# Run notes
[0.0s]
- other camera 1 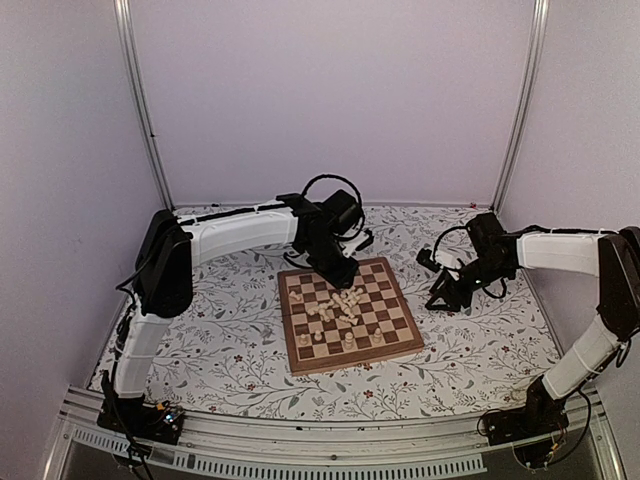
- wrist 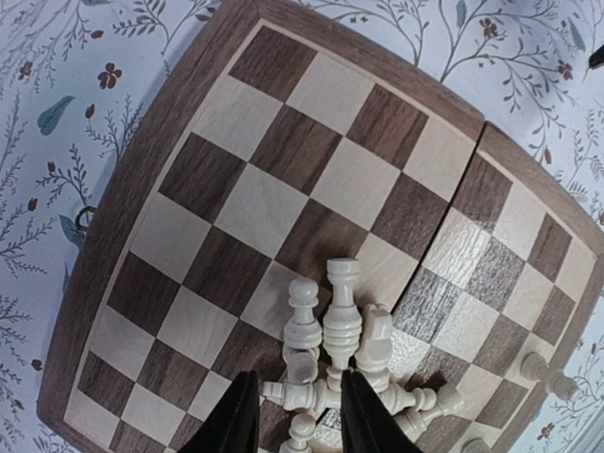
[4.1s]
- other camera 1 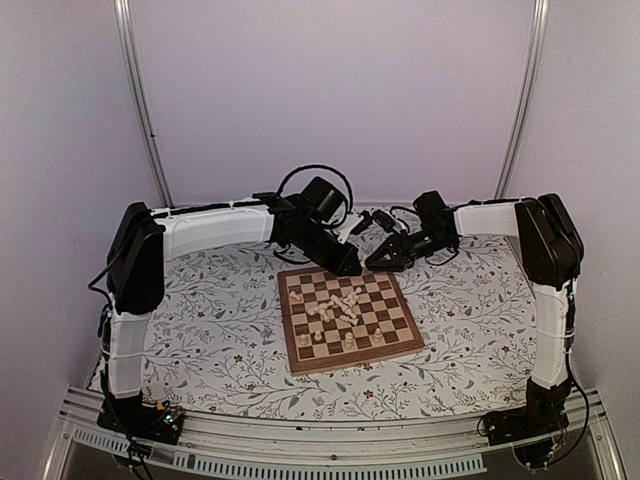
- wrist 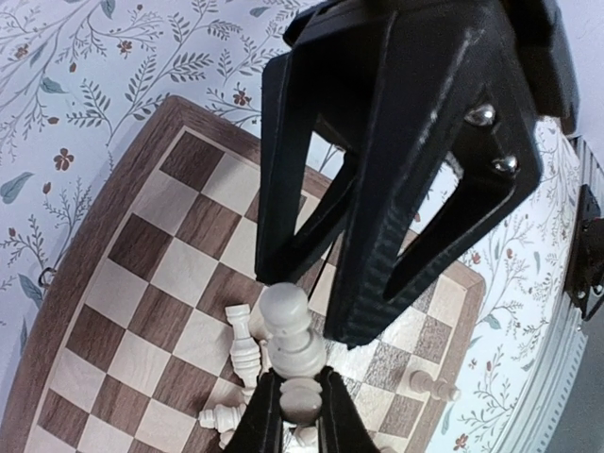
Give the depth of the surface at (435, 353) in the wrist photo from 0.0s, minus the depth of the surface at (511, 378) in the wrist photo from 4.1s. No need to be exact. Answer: -12 centimeters
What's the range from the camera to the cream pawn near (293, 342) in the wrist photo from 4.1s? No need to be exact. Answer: ~8 centimeters
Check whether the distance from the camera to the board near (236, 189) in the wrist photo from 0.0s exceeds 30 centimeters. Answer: nope
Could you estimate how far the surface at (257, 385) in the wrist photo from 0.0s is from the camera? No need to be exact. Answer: ~9 centimeters
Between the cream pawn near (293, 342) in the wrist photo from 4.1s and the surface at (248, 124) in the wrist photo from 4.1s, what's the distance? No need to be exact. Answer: ~19 centimeters
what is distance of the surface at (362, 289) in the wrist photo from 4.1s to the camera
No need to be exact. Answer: ~7 centimeters
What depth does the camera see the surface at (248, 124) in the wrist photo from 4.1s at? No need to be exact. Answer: ~23 centimeters
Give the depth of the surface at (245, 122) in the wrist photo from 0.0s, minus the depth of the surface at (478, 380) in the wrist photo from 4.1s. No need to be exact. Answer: -11 centimeters
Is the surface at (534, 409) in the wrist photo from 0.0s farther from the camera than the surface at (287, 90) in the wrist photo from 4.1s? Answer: yep
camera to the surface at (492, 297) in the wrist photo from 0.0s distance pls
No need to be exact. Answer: ~14 centimeters
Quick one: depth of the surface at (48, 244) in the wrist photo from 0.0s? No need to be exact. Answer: ~15 centimeters
